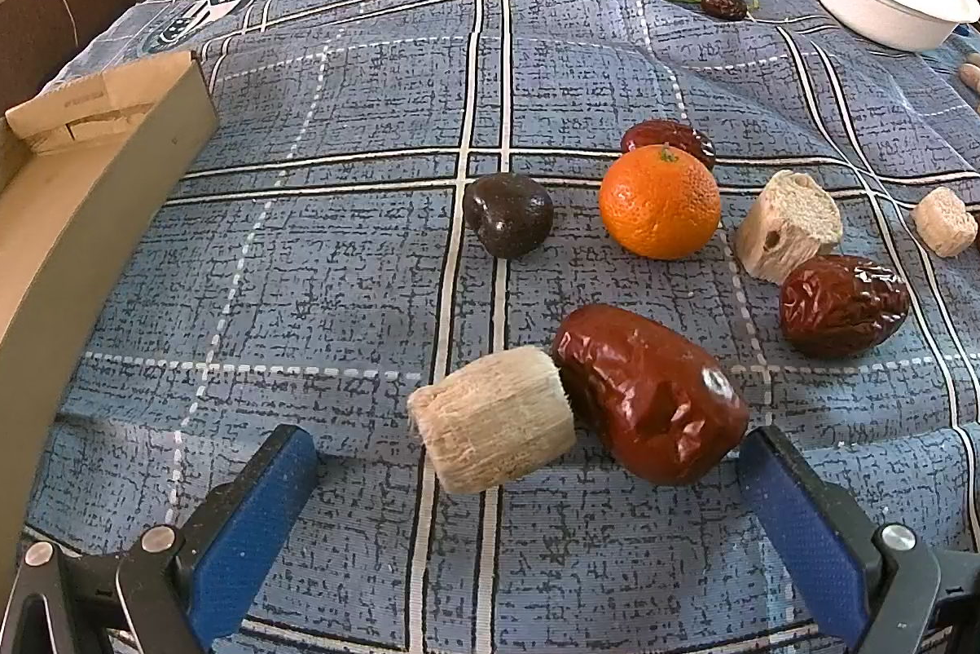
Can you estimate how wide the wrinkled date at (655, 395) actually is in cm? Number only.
2.7
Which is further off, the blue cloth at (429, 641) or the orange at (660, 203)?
orange
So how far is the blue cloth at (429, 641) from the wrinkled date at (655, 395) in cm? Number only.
7.0
